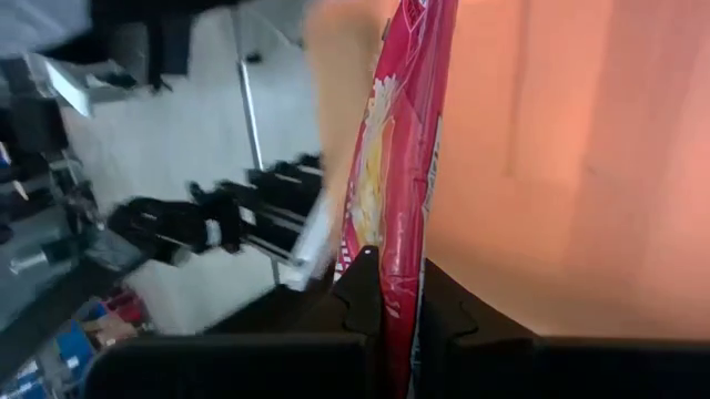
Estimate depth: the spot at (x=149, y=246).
The spot at (x=149, y=246) sits 41.1 cm from the camera.
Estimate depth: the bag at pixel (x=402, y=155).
The bag at pixel (x=402, y=155) sits 7.9 cm from the camera.
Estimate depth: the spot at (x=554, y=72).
The spot at (x=554, y=72) sits 20.1 cm from the camera.
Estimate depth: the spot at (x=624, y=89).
The spot at (x=624, y=89) sits 18.2 cm from the camera.
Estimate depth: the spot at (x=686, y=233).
The spot at (x=686, y=233) sits 18.4 cm from the camera.
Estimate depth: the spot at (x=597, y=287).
The spot at (x=597, y=287) sits 21.7 cm from the camera.
